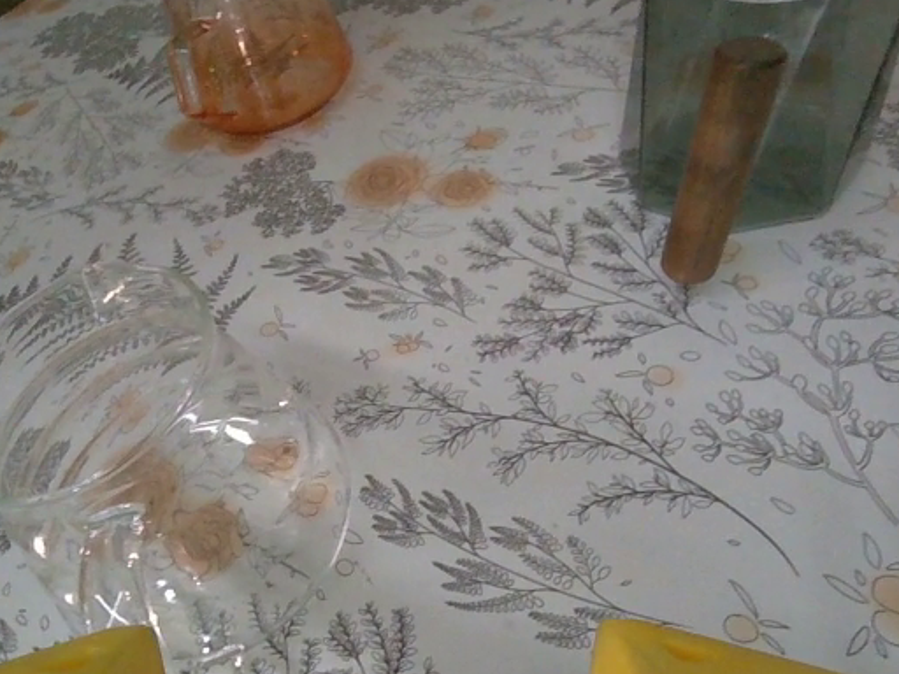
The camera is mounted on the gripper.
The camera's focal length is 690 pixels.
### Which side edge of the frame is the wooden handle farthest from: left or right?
left

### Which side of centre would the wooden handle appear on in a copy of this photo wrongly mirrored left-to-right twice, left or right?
right

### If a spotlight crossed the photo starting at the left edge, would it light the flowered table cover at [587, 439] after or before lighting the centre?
after

